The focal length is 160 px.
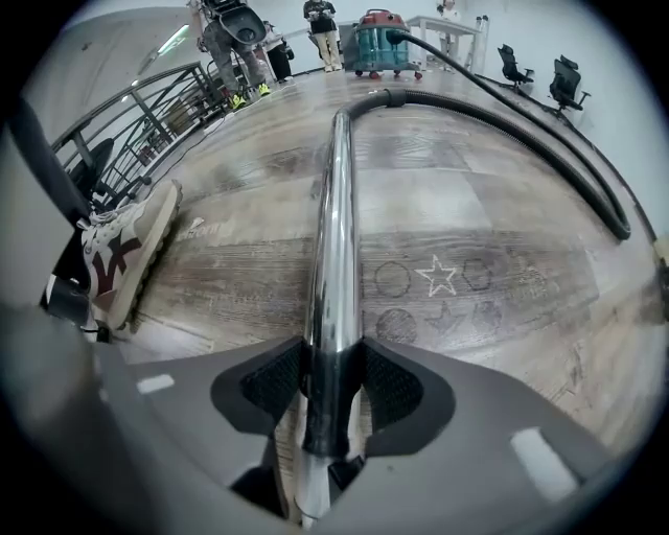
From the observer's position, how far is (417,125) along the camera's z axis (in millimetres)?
162

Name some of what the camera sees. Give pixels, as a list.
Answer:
- green-and-red vacuum cleaner (378, 42)
- tube (335, 209)
- hose (522, 133)
